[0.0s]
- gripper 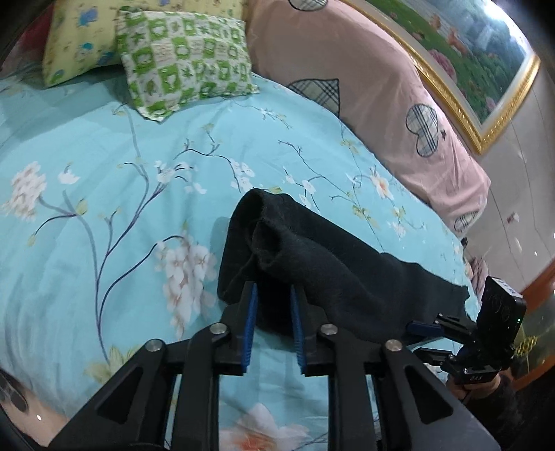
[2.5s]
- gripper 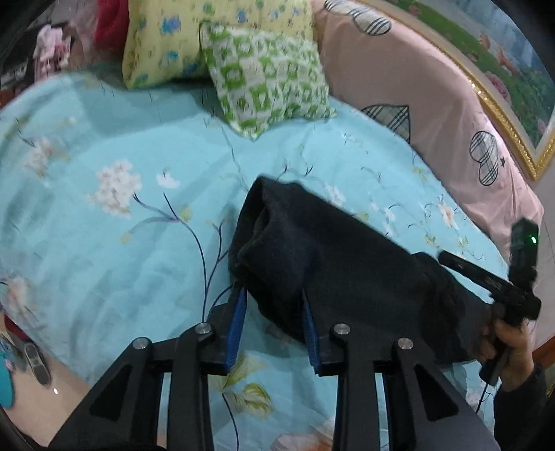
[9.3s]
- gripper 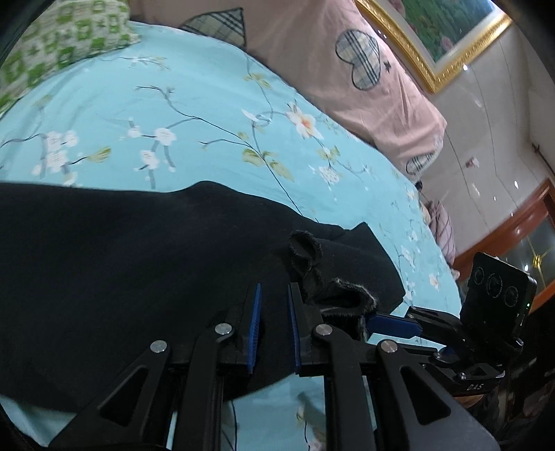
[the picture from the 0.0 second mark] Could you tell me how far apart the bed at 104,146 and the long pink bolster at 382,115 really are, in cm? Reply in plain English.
That's roughly 67.6 cm.

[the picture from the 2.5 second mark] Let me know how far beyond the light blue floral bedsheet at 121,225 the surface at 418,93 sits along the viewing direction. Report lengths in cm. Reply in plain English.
Something like 25.6 cm.

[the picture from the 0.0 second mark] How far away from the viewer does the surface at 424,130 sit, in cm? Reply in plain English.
Roughly 53.1 cm from the viewpoint.

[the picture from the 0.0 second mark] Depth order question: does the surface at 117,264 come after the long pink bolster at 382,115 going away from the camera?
No

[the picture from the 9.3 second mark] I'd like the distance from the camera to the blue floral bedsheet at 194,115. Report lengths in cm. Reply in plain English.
Somewhere near 23.9 cm.

